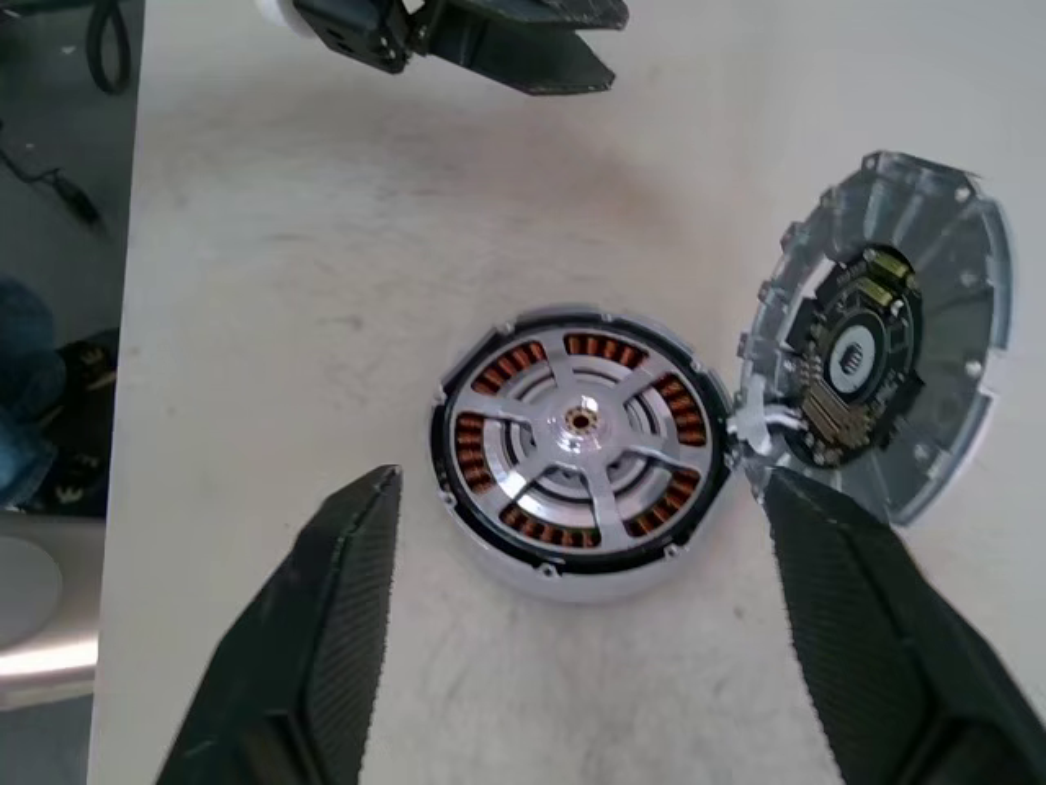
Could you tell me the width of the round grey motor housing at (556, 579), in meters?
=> 0.086 meters
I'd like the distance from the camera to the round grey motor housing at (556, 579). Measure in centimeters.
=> 17.1 centimeters
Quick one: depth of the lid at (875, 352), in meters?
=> 0.137 meters
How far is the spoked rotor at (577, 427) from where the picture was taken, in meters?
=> 0.187 meters
